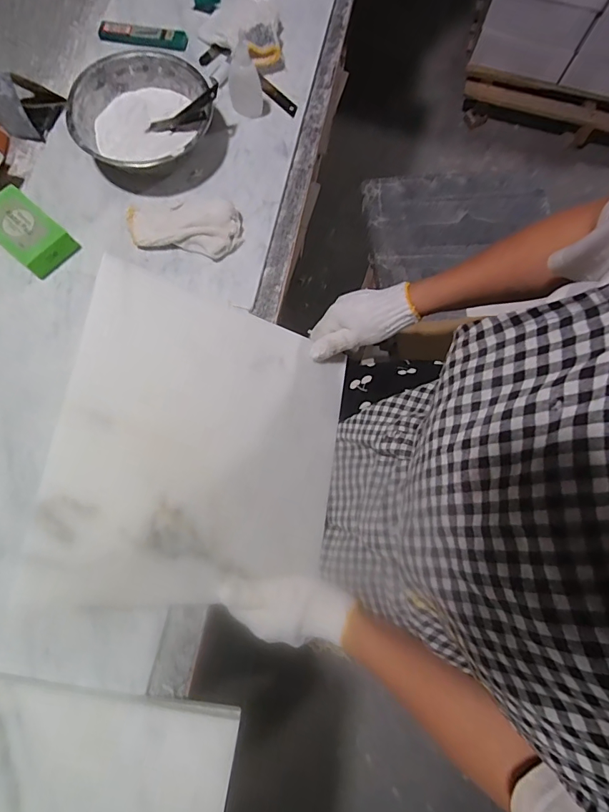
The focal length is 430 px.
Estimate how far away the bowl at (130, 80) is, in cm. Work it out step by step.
Edges: (65, 110), (213, 110)
True span ≈ 17.7 cm
Span in pixels = 213 − 65 = 148 px
Distance from the camera = focal length × true span ÷ span in pixels = 430 × 17.7 ÷ 148 = 51.4 cm
